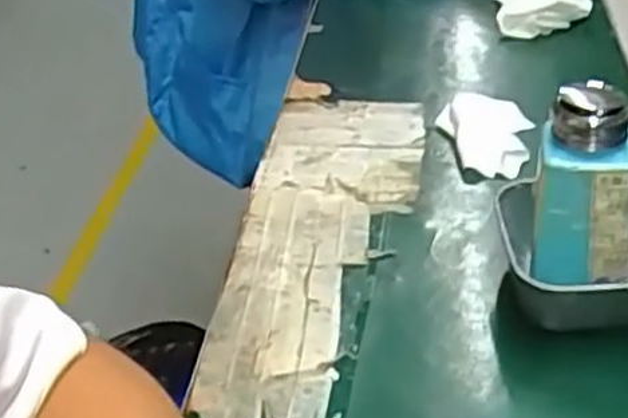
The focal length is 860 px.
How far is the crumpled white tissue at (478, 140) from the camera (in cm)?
65.5
